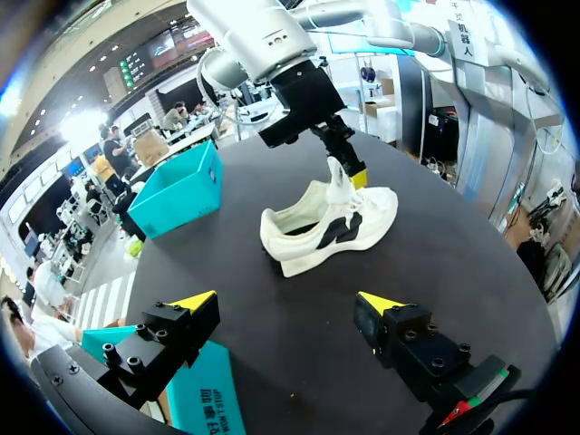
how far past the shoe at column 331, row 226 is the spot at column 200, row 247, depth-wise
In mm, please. 160 millimetres
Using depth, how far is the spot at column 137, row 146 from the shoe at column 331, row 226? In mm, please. 2349 millimetres
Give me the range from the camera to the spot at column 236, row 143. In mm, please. 1034 millimetres
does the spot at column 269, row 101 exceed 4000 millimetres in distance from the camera No
